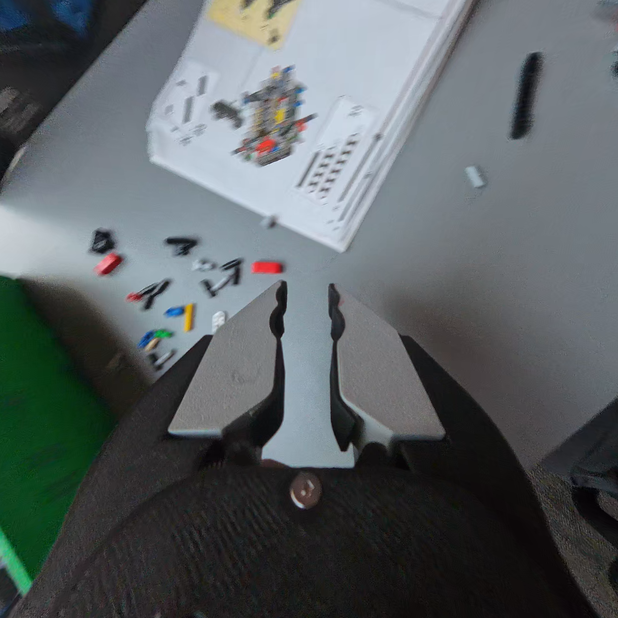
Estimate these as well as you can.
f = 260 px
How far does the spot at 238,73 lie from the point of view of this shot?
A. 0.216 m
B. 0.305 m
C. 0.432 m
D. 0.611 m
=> A.
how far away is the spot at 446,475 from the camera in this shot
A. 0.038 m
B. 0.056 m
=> B.
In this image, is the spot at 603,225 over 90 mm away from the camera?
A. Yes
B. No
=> A.
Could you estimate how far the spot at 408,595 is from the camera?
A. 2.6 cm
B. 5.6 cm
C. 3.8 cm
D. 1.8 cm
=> C.
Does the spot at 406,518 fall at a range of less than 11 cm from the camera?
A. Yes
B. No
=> A.
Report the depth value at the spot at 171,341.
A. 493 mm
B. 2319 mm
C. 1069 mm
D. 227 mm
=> D.
